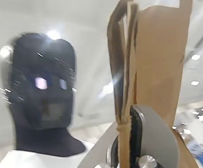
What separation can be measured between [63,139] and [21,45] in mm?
222

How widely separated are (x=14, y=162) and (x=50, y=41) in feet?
0.893

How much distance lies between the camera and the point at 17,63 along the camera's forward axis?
1.376ft

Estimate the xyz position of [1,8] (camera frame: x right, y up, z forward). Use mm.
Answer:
(-1712, 1304, 3632)

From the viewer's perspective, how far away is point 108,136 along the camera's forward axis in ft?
0.345

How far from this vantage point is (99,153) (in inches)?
3.77

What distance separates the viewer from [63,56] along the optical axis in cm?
46.1

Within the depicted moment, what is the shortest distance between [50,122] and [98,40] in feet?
14.809

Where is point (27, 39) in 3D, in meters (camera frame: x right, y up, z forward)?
(-0.150, 0.093, 0.430)

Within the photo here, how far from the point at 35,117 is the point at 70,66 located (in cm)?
14.6

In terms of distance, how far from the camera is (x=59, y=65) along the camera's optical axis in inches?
17.81

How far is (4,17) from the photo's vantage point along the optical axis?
3716 millimetres

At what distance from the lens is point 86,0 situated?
4.253 metres

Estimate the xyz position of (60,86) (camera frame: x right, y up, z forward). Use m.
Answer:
(-0.088, -0.005, 0.449)

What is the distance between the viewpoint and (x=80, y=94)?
17.575 ft

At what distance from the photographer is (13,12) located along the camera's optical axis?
12.333 ft
